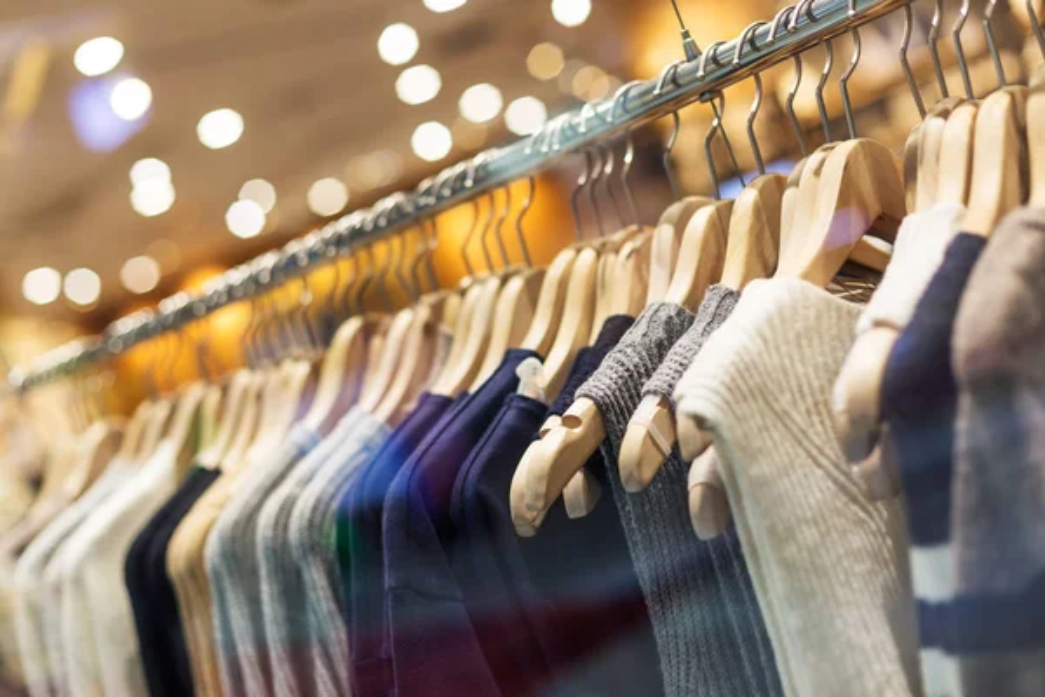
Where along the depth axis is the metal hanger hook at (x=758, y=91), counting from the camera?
1.009 meters.
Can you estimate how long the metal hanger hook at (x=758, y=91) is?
0.087 meters.
